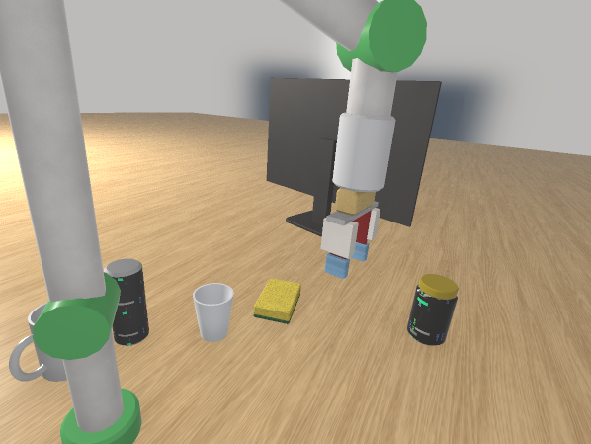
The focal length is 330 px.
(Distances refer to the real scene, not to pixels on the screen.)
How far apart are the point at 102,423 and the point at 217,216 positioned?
789mm

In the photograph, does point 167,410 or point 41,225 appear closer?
point 41,225

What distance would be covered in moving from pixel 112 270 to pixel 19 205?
873 millimetres

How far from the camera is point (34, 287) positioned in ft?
2.143

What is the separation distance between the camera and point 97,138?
96.42 inches

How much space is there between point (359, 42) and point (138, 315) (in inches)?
19.13

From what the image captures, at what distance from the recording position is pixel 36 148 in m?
0.248

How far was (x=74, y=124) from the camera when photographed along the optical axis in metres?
0.262

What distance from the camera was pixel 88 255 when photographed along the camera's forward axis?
0.295 m

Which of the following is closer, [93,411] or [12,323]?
[93,411]

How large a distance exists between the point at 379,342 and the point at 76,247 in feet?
1.591

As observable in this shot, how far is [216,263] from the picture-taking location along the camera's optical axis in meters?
0.799

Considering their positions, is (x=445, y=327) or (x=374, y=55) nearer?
(x=374, y=55)

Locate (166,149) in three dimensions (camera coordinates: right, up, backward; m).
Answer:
(-0.878, 0.490, -2.223)

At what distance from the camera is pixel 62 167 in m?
0.260

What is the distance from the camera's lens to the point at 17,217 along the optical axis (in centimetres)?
97.5

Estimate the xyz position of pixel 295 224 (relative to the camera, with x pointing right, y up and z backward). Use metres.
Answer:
(-0.002, -0.010, -1.068)
